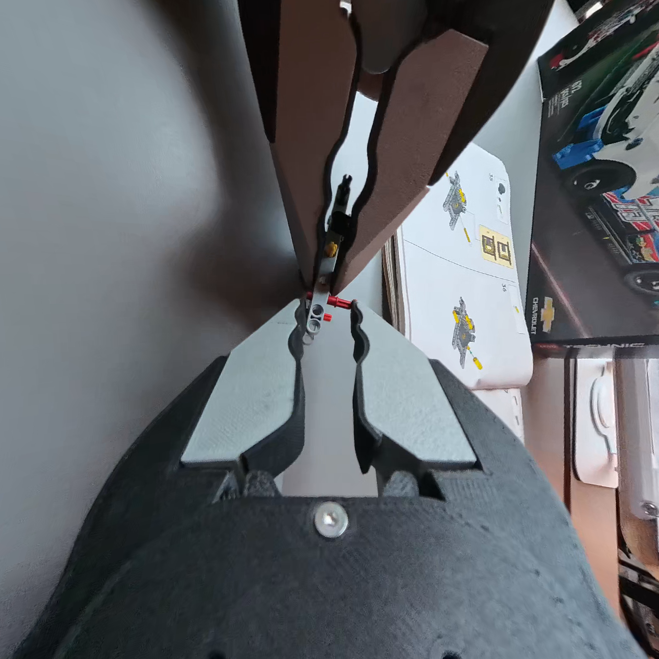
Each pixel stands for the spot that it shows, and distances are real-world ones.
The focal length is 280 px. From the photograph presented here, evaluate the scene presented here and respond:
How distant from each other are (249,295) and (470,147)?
0.304m

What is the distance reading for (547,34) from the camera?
448 millimetres

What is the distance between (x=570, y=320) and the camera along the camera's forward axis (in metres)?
0.294

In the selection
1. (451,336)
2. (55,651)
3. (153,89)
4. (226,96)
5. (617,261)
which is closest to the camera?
(55,651)

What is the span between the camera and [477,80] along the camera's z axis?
0.089 m

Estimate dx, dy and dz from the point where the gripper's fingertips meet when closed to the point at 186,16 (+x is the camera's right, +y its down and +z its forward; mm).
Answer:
(-84, -171, 11)

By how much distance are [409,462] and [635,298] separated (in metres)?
0.334

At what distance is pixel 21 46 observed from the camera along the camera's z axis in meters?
0.125

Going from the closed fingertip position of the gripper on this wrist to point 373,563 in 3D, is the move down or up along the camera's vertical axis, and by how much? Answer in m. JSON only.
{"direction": "down", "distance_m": 0.052}

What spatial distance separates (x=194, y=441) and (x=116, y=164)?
152mm

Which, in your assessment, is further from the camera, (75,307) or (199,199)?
(199,199)

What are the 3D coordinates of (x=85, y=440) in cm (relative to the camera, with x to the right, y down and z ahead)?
(-10.9, 4.9, 12.4)

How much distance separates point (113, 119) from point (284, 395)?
17.0 centimetres

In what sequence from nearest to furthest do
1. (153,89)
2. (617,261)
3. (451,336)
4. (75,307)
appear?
(75,307) → (153,89) → (451,336) → (617,261)

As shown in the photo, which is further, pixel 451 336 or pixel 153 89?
pixel 451 336

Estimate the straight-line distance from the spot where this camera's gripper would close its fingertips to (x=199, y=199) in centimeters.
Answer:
9.6

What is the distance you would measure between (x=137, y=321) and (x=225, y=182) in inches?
3.76

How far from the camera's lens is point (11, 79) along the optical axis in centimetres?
12.3

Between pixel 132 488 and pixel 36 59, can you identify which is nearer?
pixel 132 488

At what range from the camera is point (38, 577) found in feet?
0.368

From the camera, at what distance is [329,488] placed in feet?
0.594

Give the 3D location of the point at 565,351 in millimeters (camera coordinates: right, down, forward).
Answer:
(272, 26, 319)

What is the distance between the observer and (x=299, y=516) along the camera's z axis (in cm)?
5.0

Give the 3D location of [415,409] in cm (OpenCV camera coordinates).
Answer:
(2.4, 2.2, 7.6)

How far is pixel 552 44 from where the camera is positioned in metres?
0.456

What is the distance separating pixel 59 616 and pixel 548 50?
29.44 inches

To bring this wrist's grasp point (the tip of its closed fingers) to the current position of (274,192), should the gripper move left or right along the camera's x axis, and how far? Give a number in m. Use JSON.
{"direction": "left", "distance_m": 0.036}
